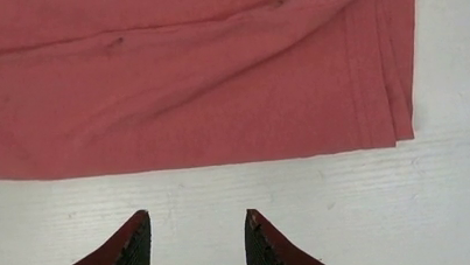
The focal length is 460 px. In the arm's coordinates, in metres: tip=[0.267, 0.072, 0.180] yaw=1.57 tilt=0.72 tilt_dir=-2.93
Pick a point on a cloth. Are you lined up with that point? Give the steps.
Cloth: at (42, 21)
Going straight down, the gripper lands at: (246, 138)
Error right in the image ~ -0.143 m
Error up in the image ~ 0.078 m
Image right, in the arm's axes = (cos(yaw), sin(yaw)) = (cos(1.57), sin(1.57)) = (0.001, 1.000)
Image up, in the arm's axes = (-sin(yaw), cos(yaw)) = (-1.000, 0.001)
Move = error right * image right + error up * image up = -0.143 * (0.001, 1.000) + 0.078 * (-1.000, 0.001) = (-0.078, -0.143) m
New position = tip + move = (0.267, 0.072) + (-0.078, -0.143) = (0.189, -0.071) m
Distance to move = sqrt((-0.078)**2 + (-0.143)**2) = 0.163 m
Lined up (within 0.02 m)? 0.163 >= 0.02, so no
